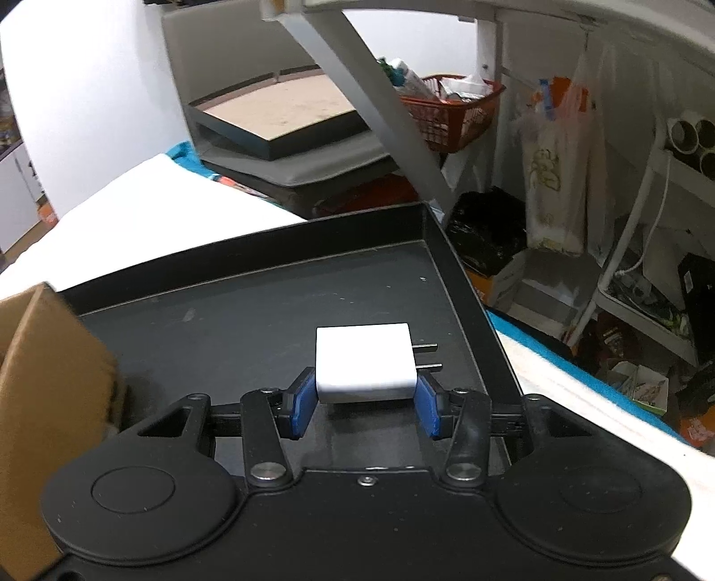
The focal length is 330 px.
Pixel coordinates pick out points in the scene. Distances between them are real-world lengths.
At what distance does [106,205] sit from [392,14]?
25.79 inches

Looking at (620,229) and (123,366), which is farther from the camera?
(620,229)

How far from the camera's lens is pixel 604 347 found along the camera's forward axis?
1.729 ft

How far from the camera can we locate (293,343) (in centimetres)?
18.8

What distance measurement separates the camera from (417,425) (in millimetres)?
150

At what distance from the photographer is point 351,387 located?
0.392 ft

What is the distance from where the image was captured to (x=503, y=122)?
52.4 cm

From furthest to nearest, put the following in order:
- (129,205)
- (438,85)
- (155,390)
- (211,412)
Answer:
(438,85) → (129,205) → (155,390) → (211,412)

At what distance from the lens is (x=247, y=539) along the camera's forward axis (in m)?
0.04

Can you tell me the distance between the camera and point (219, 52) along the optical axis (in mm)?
548

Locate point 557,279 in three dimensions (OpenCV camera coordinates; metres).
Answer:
(0.425, -0.036, 0.661)

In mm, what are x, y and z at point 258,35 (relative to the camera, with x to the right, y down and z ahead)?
(-261, -625, 589)

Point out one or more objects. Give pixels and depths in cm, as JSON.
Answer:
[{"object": "framed board", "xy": [286, 116], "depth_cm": 52.6}, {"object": "white plug-in charger", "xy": [364, 360], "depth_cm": 12.5}, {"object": "slanted grey table leg", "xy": [367, 103], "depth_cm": 30.3}, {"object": "black tray", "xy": [224, 322], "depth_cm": 20.3}]

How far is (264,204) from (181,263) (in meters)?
0.11

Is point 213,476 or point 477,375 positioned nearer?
point 213,476

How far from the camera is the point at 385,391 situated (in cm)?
12.1

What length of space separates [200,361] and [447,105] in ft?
1.22
